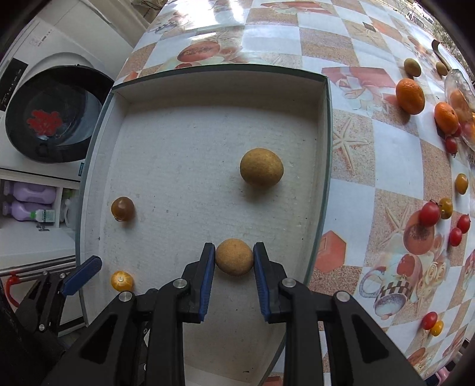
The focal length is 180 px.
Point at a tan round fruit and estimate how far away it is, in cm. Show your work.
Position in the image: (234, 257)
Edges: (224, 272), (244, 242)
Apparent span = sqrt((244 - 224)^2 + (272 - 242)^2) = 36 px
Real span ≈ 2.3 cm
Depth = focal length * real span / apparent span = 180 * 2.3 / 36 = 11.5 cm
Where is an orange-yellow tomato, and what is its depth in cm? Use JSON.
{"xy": [121, 280], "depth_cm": 13.8}
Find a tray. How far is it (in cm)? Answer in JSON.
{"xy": [172, 137], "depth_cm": 14.9}
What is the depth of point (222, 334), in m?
0.129
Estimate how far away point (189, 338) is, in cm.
13.5
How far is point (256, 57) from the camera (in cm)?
13.9
